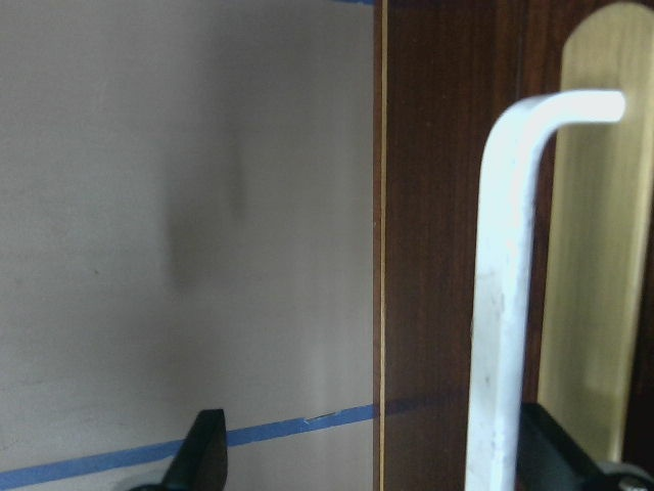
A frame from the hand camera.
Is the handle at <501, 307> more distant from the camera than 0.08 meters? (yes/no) yes
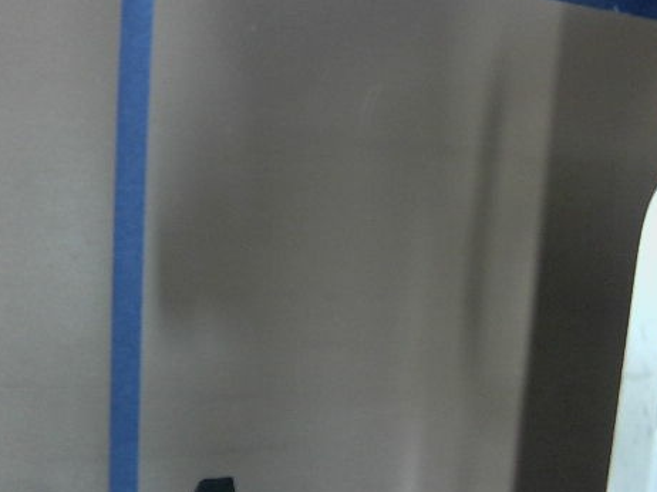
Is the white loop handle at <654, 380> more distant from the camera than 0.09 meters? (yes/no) yes
